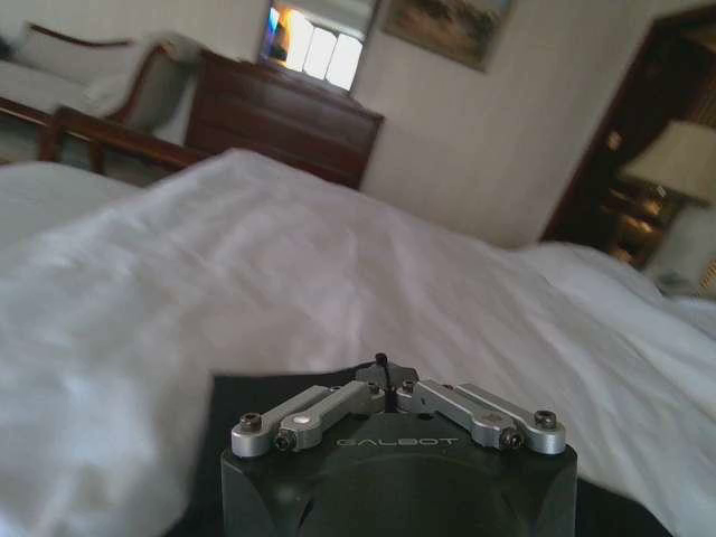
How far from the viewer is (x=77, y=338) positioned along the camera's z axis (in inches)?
14.31

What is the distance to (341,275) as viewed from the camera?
69.2 cm

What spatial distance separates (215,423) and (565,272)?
1.209 m

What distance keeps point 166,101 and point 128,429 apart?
2.819 meters

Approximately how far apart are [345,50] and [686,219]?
2.264 m

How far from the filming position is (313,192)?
1.162 meters

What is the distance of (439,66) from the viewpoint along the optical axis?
3.058 meters

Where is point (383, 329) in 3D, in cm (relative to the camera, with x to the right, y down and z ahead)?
(3.1, 7.3, 58.5)

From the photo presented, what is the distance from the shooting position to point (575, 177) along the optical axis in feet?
10.804

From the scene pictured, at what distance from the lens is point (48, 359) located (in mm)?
332

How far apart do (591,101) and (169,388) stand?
3.634 m

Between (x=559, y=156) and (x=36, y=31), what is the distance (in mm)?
3654

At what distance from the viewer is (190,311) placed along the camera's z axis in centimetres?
46.7

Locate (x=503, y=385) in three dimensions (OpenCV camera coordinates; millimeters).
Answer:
(186, 144, 570)

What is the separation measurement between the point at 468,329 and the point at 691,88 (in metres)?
3.343

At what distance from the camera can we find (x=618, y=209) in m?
3.265

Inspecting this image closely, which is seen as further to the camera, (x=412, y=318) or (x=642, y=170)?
(x=642, y=170)

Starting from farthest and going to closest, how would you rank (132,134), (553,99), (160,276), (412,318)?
(553,99), (132,134), (412,318), (160,276)

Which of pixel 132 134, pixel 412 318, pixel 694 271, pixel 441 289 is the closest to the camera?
pixel 412 318

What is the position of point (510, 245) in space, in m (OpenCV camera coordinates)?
(1.209, -0.230, 3.548)

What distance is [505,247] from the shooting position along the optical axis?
3.552m

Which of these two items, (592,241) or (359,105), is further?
(592,241)

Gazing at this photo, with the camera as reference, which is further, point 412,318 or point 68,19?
point 68,19
